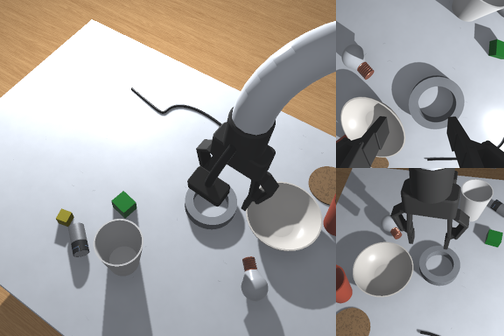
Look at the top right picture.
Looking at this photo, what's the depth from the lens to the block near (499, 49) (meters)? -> about 0.179 m
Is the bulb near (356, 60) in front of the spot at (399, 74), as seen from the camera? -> yes
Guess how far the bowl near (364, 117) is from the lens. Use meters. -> about 0.239 m
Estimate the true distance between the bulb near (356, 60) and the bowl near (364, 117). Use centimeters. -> about 14.1 cm
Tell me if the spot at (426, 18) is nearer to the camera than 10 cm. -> no
